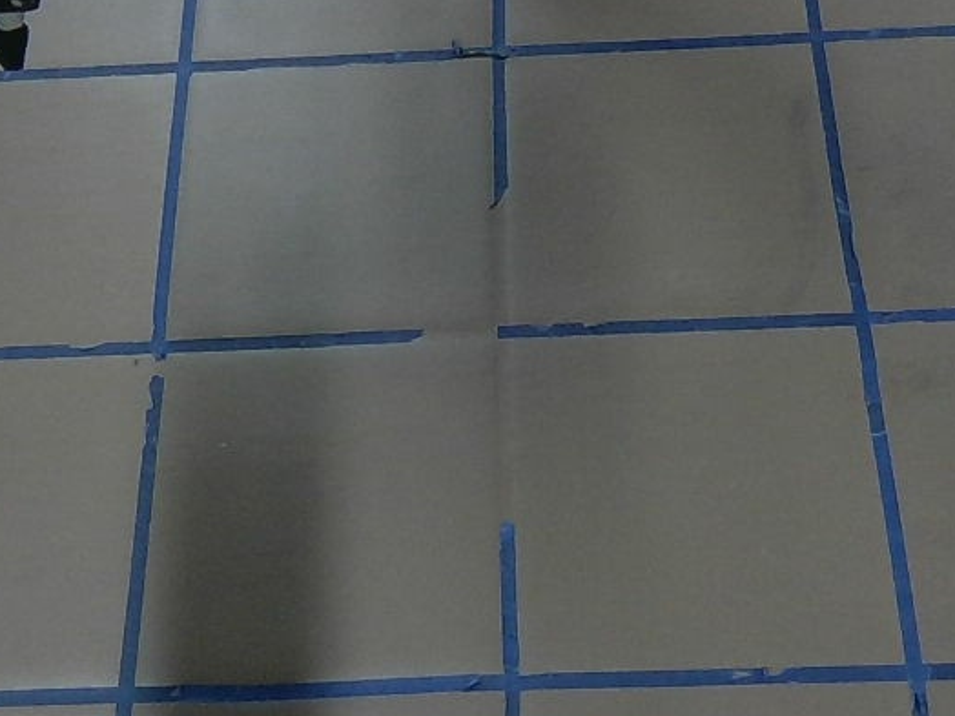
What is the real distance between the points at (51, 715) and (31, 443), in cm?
18.4
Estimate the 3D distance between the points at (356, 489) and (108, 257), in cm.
26.2
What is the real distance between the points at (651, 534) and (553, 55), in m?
0.385
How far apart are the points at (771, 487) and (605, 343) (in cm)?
14.7
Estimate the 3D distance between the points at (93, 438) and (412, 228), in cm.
26.7
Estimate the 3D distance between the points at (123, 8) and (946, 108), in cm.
64.7
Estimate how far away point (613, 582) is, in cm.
80.5
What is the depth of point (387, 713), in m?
0.779
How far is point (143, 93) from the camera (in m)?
0.986
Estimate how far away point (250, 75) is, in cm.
98.6
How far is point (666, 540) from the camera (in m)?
0.817
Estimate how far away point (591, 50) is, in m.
0.981
